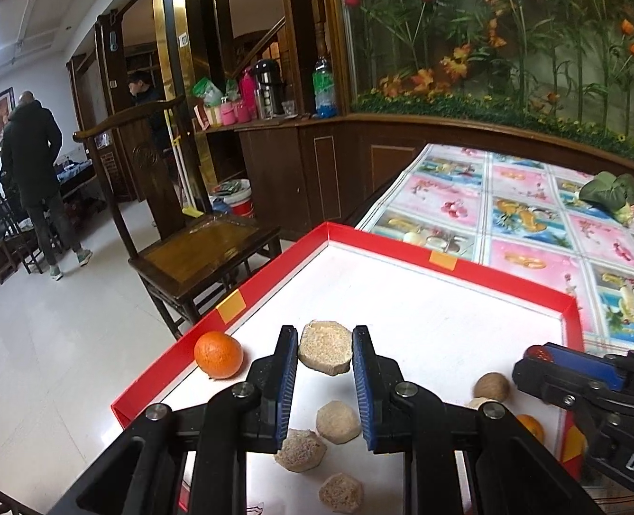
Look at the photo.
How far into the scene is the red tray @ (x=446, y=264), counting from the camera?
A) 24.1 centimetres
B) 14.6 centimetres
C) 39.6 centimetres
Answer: A
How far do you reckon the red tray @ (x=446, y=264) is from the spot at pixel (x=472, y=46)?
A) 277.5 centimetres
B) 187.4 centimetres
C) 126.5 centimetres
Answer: C
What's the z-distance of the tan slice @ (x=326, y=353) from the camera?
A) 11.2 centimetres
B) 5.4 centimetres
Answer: A
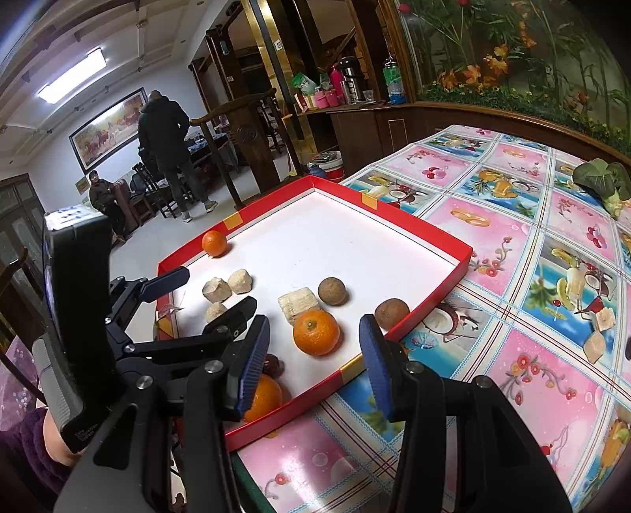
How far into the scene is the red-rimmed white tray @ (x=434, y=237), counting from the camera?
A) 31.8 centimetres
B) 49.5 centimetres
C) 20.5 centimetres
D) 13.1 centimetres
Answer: C
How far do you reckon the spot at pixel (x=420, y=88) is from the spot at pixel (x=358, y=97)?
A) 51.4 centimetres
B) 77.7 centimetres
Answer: A
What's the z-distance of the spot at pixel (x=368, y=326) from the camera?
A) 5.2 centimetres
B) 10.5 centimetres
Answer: B
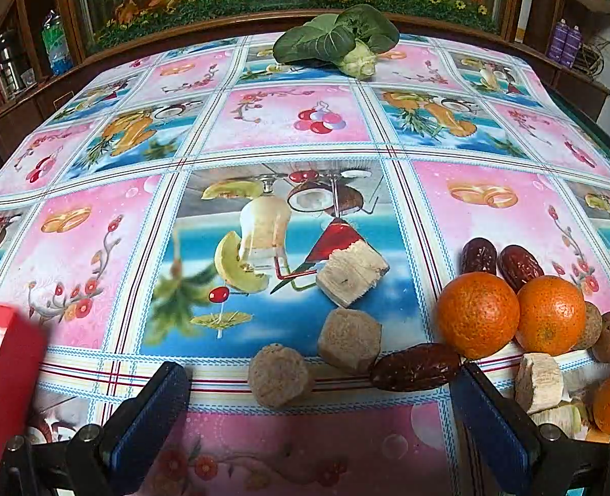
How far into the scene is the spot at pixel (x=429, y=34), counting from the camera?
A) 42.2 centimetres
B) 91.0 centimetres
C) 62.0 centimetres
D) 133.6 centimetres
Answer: B
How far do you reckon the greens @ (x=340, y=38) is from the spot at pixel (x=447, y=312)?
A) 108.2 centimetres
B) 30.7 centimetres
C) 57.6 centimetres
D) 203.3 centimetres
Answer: B
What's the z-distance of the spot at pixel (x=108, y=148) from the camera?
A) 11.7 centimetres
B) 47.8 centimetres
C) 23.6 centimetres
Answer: C
